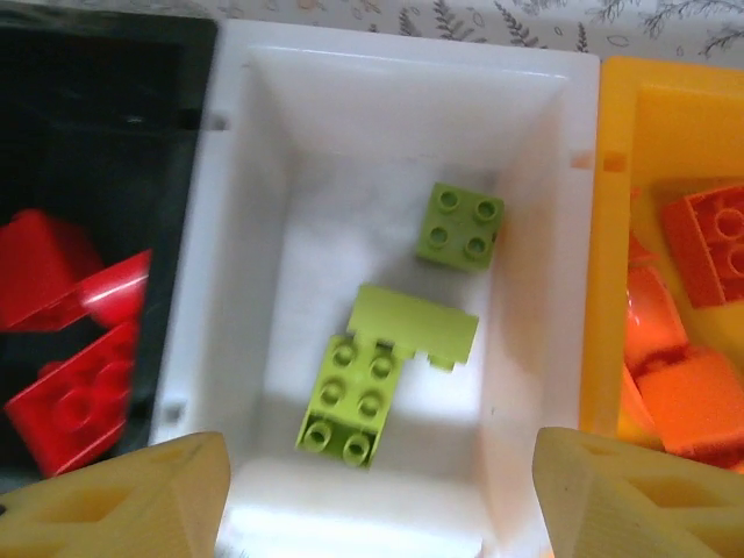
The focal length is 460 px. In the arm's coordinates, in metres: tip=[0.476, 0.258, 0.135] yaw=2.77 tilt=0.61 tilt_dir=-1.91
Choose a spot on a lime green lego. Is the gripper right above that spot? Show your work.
Lime green lego: at (460, 226)
Spot straight below the gripper: (384, 404)
Gap right in the image ≈ 0.033 m
Gap up in the image ≈ 0.073 m
Image right, in the arm's axes = (cos(yaw), sin(yaw)) = (cos(2.77), sin(2.77)) = (-0.932, 0.363)
Image up, in the arm's axes = (-sin(yaw), cos(yaw)) = (-0.363, -0.932)
Move = gap right · image right + gap up · image up = 0.033 · (-0.932, 0.363) + 0.073 · (-0.363, -0.932) = (-0.057, -0.056) m
Goal = tip + move = (0.476, 0.258) + (-0.057, -0.056) = (0.419, 0.202) m
Length of the move = √((-0.057)² + (-0.056)²) = 0.080 m
Lined up (within 0.02 m)? 0.080 ≥ 0.02, so no
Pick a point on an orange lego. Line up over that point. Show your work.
Orange lego: at (703, 223)
Spot straight below the gripper: (384, 404)
Gap right in the image ≈ 0.136 m
Gap up in the image ≈ 0.072 m
Image right, in the arm's axes = (cos(yaw), sin(yaw)) = (cos(2.77), sin(2.77)) = (-0.932, 0.363)
Image up, in the arm's axes = (-sin(yaw), cos(yaw)) = (-0.363, -0.932)
Move = gap right · image right + gap up · image up = 0.136 · (-0.932, 0.363) + 0.072 · (-0.363, -0.932) = (-0.153, -0.018) m
Goal = tip + move = (0.476, 0.258) + (-0.153, -0.018) = (0.323, 0.240) m
Length of the move = √((-0.153)² + (-0.018)²) = 0.154 m
Lined up already (within 0.02 m)? 0.154 ≥ 0.02, so no
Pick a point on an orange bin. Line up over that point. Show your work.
Orange bin: at (670, 142)
Spot straight below the gripper: (384, 404)
Gap right in the image ≈ 0.108 m
Gap up in the image ≈ 0.096 m
Image right, in the arm's axes = (cos(yaw), sin(yaw)) = (cos(2.77), sin(2.77)) = (-0.932, 0.363)
Image up, in the arm's axes = (-sin(yaw), cos(yaw)) = (-0.363, -0.932)
Move = gap right · image right + gap up · image up = 0.108 · (-0.932, 0.363) + 0.096 · (-0.363, -0.932) = (-0.136, -0.050) m
Goal = tip + move = (0.476, 0.258) + (-0.136, -0.050) = (0.340, 0.208) m
Length of the move = √((-0.136)² + (-0.050)²) = 0.145 m
Lined up already (within 0.02 m)? 0.145 ≥ 0.02, so no
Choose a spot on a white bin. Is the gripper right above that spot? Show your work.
White bin: at (344, 122)
Spot straight below the gripper: (384, 404)
Gap right in the image ≈ -0.013 m
Gap up in the image ≈ 0.112 m
Image right, in the arm's axes = (cos(yaw), sin(yaw)) = (cos(2.77), sin(2.77)) = (-0.932, 0.363)
Image up, in the arm's axes = (-sin(yaw), cos(yaw)) = (-0.363, -0.932)
Move = gap right · image right + gap up · image up = -0.013 · (-0.932, 0.363) + 0.112 · (-0.363, -0.932) = (-0.029, -0.109) m
Goal = tip + move = (0.476, 0.258) + (-0.029, -0.109) = (0.447, 0.149) m
Length of the move = √((-0.029)² + (-0.109)²) = 0.113 m
Lined up (within 0.02 m)? 0.113 ≥ 0.02, so no
